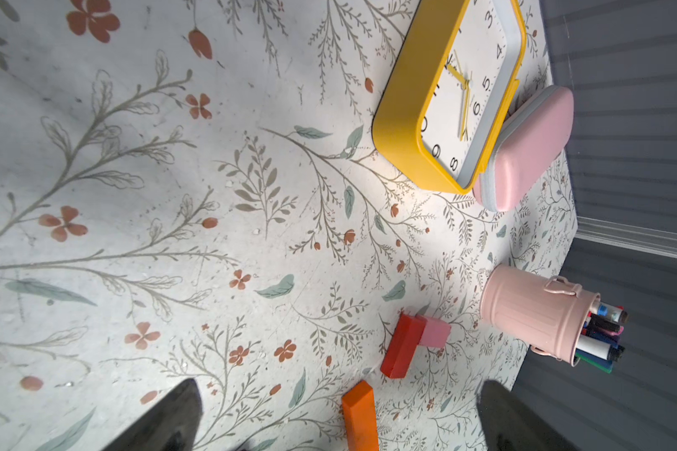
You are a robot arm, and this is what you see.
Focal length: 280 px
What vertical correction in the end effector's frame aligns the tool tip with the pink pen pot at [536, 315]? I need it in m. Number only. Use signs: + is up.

-0.159

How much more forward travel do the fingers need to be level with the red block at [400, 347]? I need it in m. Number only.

0.141

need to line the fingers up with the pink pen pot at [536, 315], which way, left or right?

right

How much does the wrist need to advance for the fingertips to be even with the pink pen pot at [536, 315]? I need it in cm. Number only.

21.4

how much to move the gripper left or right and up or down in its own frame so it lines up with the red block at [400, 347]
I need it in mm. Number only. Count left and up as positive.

(-59, -133)

